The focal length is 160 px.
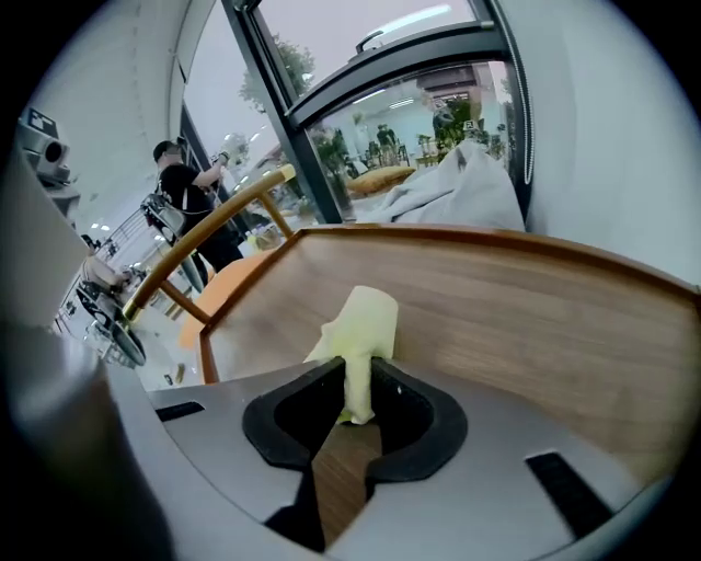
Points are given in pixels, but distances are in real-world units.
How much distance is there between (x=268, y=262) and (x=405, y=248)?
9.78 inches

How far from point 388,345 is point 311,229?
0.885ft

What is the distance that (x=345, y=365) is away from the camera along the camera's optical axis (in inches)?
3.93

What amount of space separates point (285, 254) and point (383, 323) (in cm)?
25.6

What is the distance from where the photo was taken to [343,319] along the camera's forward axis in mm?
119

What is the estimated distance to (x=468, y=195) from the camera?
0.901 ft

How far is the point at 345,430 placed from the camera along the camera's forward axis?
0.09m

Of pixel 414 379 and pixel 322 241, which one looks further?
pixel 322 241

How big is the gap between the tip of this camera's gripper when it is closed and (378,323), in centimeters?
3.2

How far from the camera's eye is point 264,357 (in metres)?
0.15

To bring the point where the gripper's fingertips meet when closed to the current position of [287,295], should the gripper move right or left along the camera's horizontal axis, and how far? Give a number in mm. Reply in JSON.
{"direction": "left", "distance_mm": 85}

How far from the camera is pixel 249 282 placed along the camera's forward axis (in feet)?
0.89

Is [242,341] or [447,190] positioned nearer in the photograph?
[242,341]

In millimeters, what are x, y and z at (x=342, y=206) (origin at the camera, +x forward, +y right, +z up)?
(958, -93, 444)

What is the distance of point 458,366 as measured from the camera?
88 mm

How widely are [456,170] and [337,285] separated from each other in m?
0.45

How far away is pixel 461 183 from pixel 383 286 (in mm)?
301

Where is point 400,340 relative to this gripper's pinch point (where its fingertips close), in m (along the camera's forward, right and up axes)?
(0.010, 0.039, 0.008)

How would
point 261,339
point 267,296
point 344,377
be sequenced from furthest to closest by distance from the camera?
point 267,296 → point 261,339 → point 344,377

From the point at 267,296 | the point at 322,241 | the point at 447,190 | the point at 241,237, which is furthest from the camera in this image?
the point at 241,237

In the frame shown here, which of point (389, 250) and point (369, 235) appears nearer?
point (389, 250)

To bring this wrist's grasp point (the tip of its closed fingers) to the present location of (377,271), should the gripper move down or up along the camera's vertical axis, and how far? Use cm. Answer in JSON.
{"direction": "up", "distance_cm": 6.2}

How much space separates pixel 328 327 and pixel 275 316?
10.5cm

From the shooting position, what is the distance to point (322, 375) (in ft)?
0.26

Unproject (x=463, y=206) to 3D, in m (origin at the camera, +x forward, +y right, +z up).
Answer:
(0.282, 0.211, 0.145)

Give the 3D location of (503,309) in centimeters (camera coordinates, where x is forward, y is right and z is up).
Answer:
(9.7, 10.6, -2.2)

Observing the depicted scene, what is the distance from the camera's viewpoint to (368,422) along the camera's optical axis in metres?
0.10
